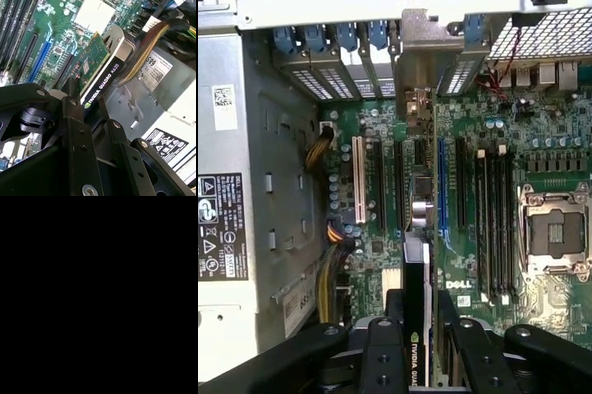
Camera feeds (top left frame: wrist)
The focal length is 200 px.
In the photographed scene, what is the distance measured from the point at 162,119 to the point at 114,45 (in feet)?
0.403

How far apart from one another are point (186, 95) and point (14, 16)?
9.39 inches

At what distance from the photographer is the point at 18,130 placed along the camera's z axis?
0.324 feet

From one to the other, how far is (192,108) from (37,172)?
0.190 metres

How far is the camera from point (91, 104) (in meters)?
0.133

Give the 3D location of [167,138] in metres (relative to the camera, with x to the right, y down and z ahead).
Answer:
(0.077, 0.045, 0.232)

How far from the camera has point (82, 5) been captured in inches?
11.00

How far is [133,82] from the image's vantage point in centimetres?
28.9

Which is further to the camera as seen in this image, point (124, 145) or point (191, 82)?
point (191, 82)

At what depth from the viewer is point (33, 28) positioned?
0.936 ft

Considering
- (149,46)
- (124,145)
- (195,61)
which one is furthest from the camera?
(195,61)

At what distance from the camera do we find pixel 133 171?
8.3 cm

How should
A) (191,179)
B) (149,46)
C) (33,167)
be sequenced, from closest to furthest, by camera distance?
1. (33,167)
2. (149,46)
3. (191,179)

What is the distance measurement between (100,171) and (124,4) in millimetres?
266

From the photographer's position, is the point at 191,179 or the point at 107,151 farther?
the point at 191,179

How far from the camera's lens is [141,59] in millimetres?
252

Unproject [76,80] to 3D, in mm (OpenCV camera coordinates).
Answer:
(-16, -13, 148)

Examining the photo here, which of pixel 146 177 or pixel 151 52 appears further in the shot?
pixel 151 52

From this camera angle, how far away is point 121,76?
0.845 ft

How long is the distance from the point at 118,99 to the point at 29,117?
8.33 inches

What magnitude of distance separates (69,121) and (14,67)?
25.0 centimetres

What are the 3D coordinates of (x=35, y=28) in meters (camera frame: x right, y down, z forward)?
(-0.090, -0.101, 0.286)

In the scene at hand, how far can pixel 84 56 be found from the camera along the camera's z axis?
0.520ft
